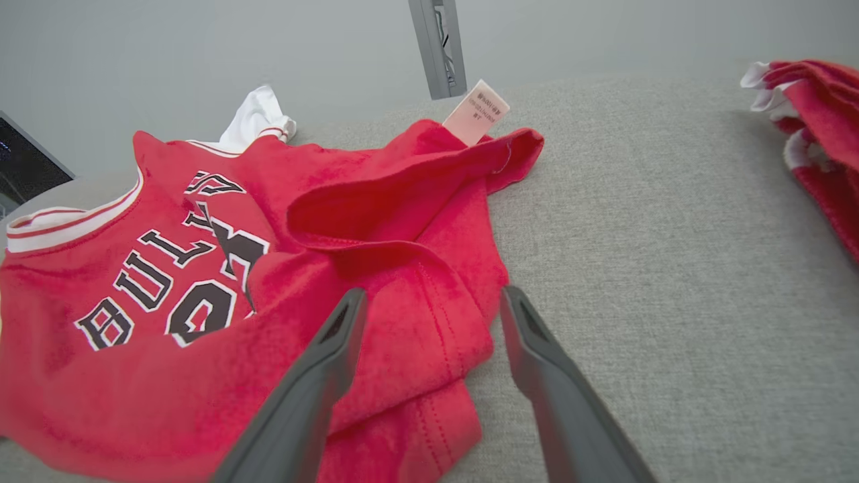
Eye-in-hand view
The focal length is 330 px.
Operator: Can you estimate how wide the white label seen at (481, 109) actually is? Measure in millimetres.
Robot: 21 mm
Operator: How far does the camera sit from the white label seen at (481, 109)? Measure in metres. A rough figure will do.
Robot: 0.18 m
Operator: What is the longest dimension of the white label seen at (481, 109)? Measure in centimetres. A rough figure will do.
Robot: 3 cm
